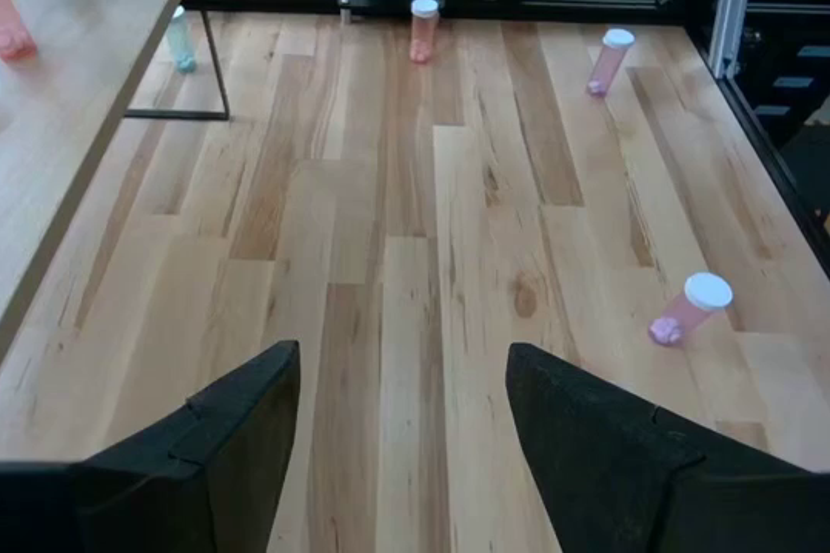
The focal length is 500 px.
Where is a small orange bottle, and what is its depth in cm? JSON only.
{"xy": [17, 43], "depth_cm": 30.3}
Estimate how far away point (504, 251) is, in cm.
40.9
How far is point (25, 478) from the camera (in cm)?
3.4
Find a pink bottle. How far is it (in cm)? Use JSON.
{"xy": [706, 298], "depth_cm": 31.4}
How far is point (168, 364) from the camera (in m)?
0.35
